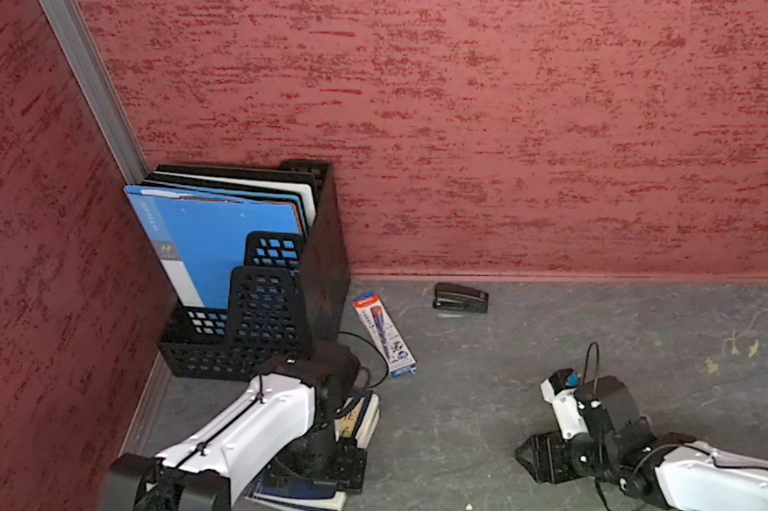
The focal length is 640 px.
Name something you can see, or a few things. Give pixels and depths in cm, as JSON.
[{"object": "blue folder in organizer", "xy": [200, 239], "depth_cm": 94.0}, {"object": "dark folders in organizer", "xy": [214, 180], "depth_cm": 93.4}, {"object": "black mesh file organizer", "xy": [292, 288], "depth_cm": 87.5}]
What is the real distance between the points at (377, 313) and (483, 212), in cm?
26.4
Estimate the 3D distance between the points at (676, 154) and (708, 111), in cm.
8.3
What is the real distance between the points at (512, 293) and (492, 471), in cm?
38.0
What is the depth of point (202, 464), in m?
0.503
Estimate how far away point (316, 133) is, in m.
1.019
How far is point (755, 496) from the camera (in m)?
0.552
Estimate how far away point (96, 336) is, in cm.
97.7
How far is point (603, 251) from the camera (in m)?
1.207
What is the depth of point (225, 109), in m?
0.989
